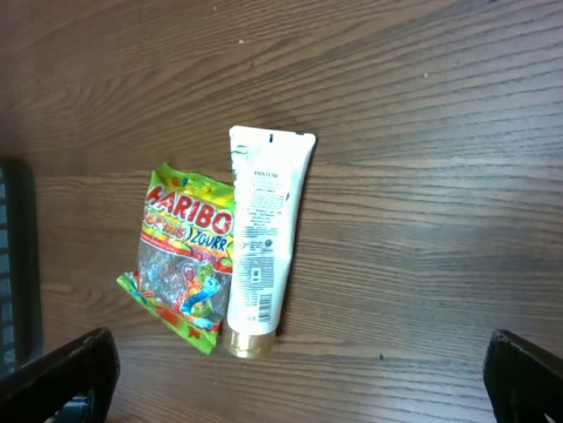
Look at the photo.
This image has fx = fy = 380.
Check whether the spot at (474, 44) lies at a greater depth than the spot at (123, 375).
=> no
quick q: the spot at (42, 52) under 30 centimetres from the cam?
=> no
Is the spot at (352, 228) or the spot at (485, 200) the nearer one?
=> spot at (485, 200)
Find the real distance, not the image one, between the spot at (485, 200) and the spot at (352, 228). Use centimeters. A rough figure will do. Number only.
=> 11
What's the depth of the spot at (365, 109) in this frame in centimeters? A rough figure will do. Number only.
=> 33
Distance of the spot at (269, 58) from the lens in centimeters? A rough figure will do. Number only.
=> 37
